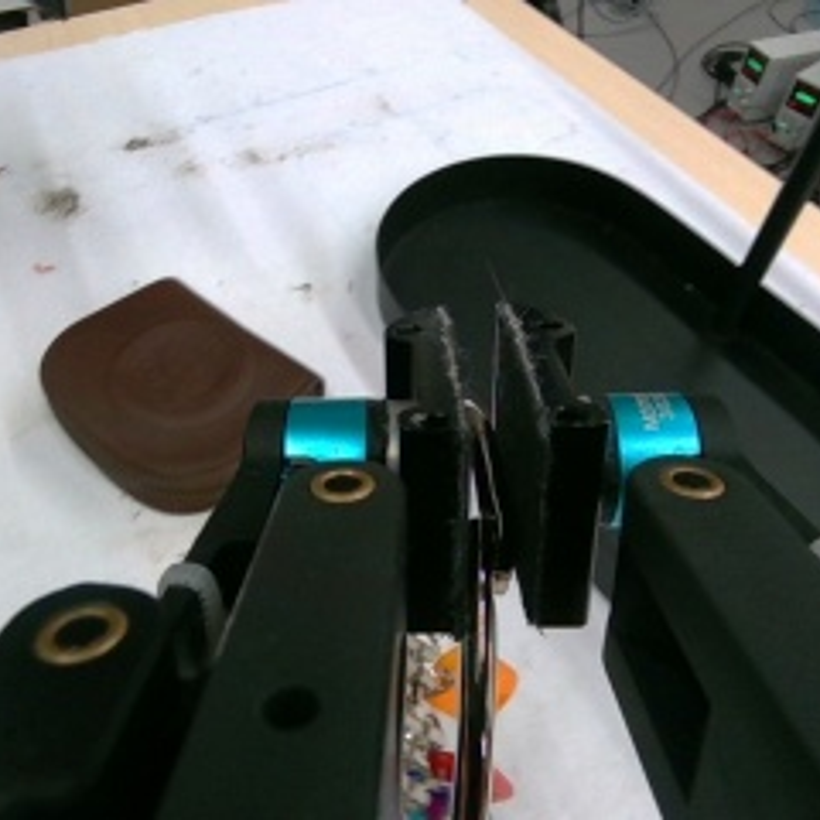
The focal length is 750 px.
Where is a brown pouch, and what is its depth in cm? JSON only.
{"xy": [158, 374], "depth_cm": 30.7}
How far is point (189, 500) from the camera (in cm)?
28.8
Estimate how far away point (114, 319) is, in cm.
32.5
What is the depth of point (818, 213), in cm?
44.7
